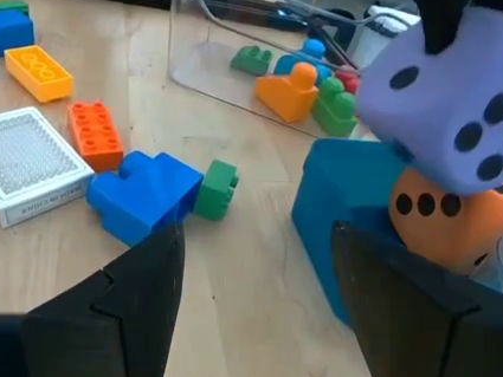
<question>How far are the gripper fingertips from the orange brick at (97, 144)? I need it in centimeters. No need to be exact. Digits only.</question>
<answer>21</answer>
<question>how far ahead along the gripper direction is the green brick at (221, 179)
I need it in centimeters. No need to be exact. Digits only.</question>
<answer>16</answer>
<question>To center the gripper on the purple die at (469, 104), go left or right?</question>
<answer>right</answer>
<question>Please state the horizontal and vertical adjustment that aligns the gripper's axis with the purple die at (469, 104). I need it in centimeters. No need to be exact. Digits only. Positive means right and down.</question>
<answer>(11, -2)</answer>
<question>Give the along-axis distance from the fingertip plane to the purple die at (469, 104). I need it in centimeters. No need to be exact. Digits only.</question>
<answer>9</answer>
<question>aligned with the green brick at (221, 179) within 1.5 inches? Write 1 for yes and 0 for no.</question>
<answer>0</answer>
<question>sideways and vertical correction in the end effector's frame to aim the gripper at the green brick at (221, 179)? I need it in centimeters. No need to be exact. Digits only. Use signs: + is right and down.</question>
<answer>(-1, 5)</answer>
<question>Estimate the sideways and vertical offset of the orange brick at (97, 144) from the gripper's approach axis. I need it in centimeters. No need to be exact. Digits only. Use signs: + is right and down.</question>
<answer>(-10, 3)</answer>
